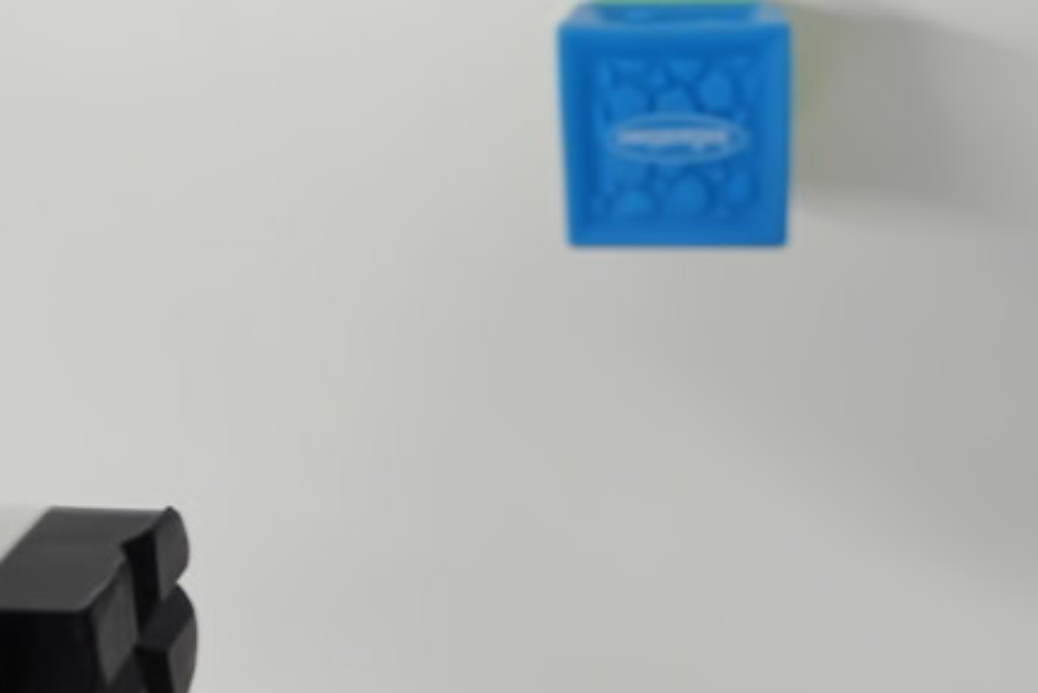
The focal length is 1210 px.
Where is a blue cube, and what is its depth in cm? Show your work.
Position in the image: (674, 87)
Opposite edges: (564, 123), (787, 123)
Span in the image = 787 - 564 = 223 px
True span: about 5.2 cm
Distance from the camera = focal length * true span / span in the image = 1210 * 5.2 / 223 = 28.2 cm
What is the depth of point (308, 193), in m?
0.391
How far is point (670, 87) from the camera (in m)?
0.279
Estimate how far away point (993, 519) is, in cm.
42.3
